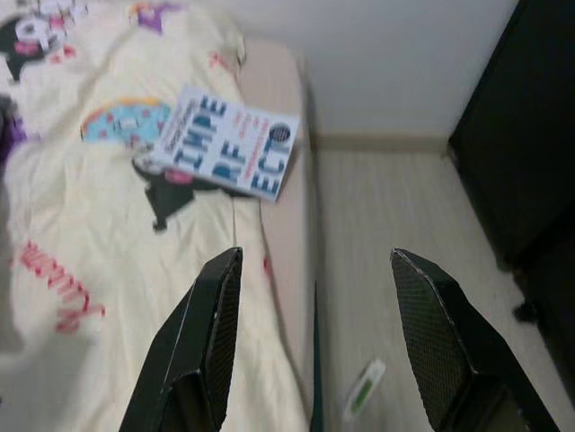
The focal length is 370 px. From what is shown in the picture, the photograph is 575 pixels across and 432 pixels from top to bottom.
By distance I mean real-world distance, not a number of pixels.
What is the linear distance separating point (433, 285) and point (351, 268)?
0.878 meters

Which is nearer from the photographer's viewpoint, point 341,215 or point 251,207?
point 251,207

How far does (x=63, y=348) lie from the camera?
367 mm

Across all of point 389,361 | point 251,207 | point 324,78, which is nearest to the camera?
point 251,207

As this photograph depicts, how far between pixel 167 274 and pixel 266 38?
2.286 ft

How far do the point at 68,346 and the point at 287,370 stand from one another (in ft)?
0.730

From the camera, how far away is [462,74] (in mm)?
962

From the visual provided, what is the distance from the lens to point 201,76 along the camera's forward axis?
67.5 cm

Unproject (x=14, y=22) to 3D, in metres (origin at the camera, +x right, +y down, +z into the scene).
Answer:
(-0.532, -0.371, 0.716)

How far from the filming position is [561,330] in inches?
30.84

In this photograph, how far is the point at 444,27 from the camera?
87.2 cm

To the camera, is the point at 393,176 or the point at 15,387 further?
the point at 393,176

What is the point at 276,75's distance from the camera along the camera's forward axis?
0.794 meters

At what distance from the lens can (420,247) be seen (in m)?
0.986

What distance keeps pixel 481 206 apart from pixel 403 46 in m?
0.471

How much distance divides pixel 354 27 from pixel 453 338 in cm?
93.6

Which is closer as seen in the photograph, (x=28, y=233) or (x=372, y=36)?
(x=28, y=233)

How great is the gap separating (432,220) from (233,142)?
0.697m

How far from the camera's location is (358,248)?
38.55 inches

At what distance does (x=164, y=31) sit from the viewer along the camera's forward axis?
73.1 centimetres

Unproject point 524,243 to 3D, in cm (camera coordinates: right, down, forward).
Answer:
(54.5, 6.9, 84.0)

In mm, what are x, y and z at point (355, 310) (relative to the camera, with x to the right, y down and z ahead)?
(163, 234, 879)

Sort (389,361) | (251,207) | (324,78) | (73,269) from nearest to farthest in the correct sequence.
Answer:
(73,269), (251,207), (389,361), (324,78)
